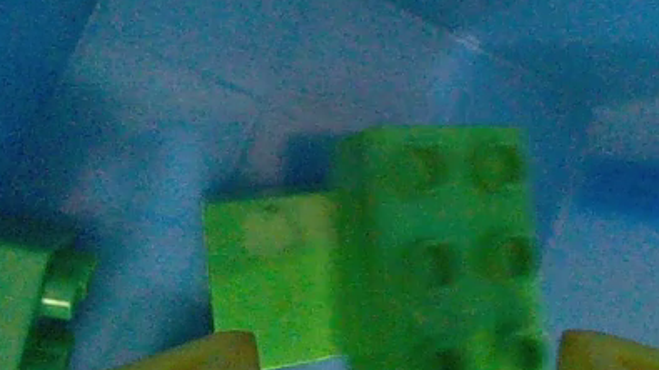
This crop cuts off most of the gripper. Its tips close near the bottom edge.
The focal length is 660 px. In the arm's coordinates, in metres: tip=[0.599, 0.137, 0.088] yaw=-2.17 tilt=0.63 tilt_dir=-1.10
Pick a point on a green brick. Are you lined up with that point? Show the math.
Green brick: at (437, 294)
Spot straight below the gripper: (387, 347)
Error right in the picture ≈ 0.009 m
Error up in the picture ≈ 0.008 m
Picture right, in the arm's axes = (cos(yaw), sin(yaw)) = (cos(-2.17), sin(-2.17)) = (-0.564, -0.826)
Picture up, in the arm's axes = (-sin(yaw), cos(yaw)) = (0.826, -0.564)
Move = error right * picture right + error up * picture up = 0.009 * (-0.564, -0.826) + 0.008 * (0.826, -0.564) = (0.002, -0.012) m
Target = tip + move = (0.599, 0.137) + (0.002, -0.012) = (0.601, 0.125) m
Distance to move = sqrt(0.002^2 + (-0.012)^2) = 0.012 m
Lined up (within 0.02 m)? 0.012 < 0.02, so yes
